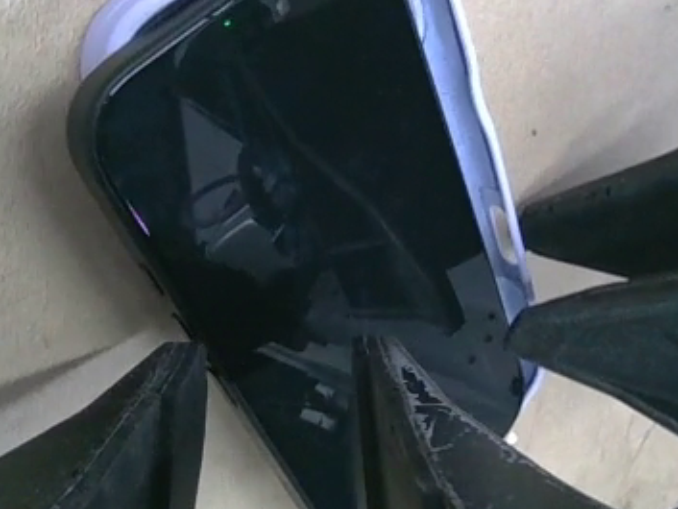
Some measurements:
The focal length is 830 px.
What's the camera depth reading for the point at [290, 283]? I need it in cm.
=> 16.0 cm
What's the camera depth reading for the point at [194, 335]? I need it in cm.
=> 15.1 cm
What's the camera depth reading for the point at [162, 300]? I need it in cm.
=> 15.8 cm
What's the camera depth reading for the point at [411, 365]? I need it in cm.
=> 12.7 cm
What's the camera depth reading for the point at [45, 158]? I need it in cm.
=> 13.5 cm
